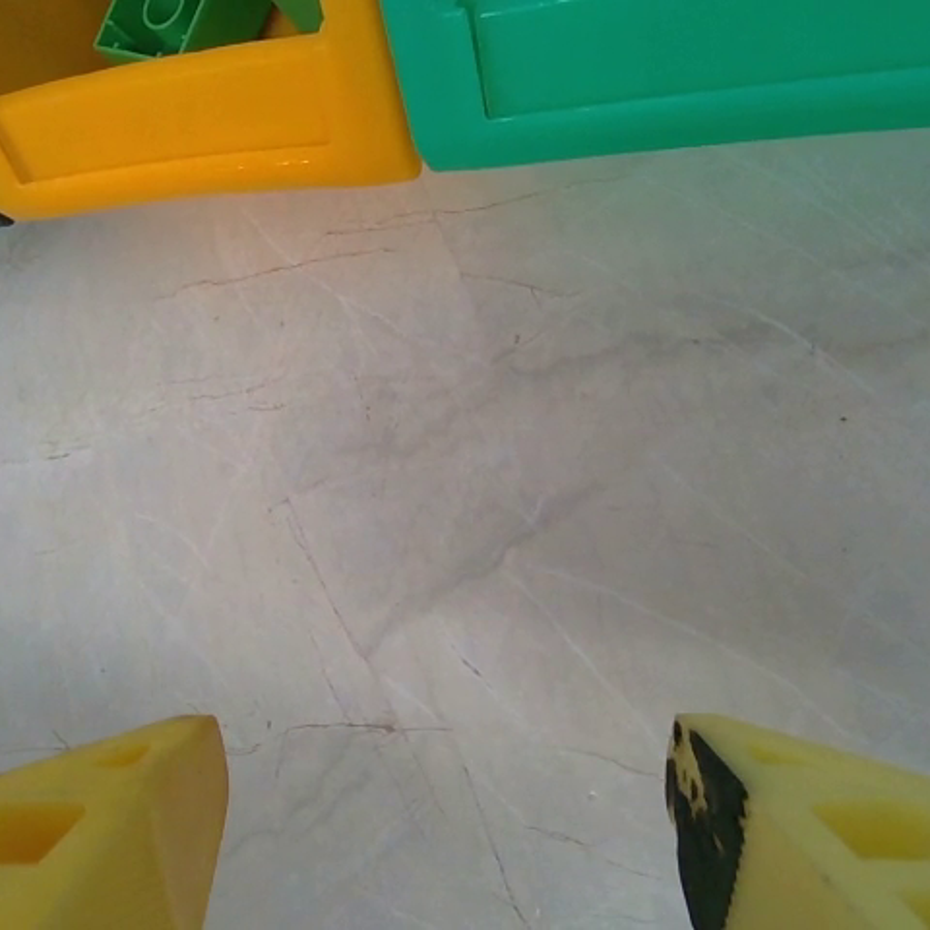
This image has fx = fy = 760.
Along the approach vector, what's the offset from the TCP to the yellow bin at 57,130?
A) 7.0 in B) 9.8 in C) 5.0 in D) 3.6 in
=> C
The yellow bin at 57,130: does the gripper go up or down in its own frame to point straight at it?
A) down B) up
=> B
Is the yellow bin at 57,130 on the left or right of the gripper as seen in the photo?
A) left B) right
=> A
